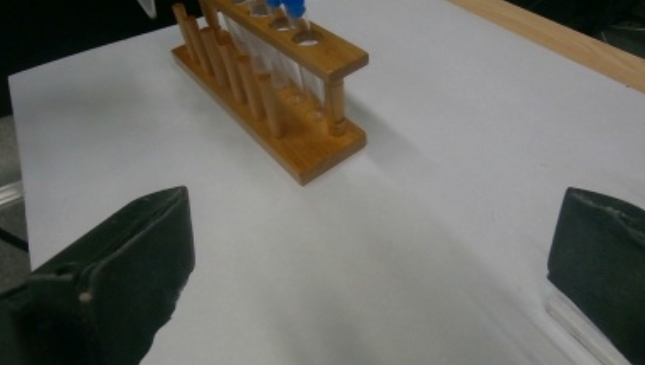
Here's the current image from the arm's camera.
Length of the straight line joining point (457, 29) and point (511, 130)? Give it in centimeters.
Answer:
17.5 centimeters
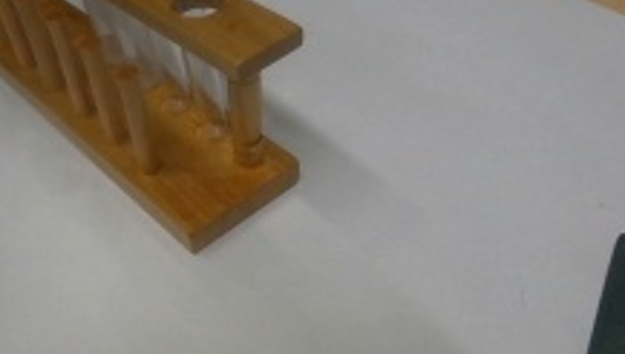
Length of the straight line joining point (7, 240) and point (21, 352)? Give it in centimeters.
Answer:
6.5 centimeters
